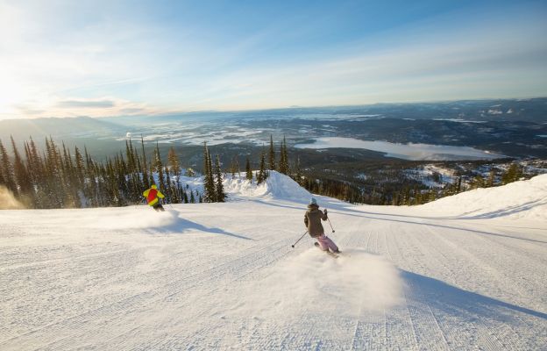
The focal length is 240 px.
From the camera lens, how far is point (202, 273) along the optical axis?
5496 mm

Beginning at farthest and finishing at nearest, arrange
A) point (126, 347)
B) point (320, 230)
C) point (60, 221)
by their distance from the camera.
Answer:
1. point (60, 221)
2. point (320, 230)
3. point (126, 347)

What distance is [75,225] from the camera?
8.92 m

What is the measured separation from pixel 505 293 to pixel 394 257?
2.55m

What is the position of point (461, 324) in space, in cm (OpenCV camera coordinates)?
(299, 237, 382)

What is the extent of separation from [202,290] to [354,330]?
2817 millimetres

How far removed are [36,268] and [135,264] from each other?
70.7 inches

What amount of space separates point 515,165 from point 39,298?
65217 millimetres

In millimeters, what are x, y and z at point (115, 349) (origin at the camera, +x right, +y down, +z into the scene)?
(-1957, 2153, 2965)

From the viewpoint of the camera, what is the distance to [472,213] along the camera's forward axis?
17094 millimetres

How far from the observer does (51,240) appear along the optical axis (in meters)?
6.63

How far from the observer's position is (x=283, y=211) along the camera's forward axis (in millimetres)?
17656

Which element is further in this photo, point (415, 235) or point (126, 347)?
point (415, 235)

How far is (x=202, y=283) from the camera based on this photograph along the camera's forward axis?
496 centimetres

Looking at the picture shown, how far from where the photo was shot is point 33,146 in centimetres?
6456

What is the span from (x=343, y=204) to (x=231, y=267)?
28.5 meters

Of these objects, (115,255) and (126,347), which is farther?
(115,255)

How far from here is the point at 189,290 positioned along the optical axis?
467 centimetres

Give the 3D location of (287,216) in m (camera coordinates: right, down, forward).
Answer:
(0.93, 2.61, 15.36)

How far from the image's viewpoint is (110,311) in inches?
150

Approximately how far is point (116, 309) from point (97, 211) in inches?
410

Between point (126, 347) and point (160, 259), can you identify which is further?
point (160, 259)

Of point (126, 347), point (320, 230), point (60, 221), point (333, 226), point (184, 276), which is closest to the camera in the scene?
point (126, 347)
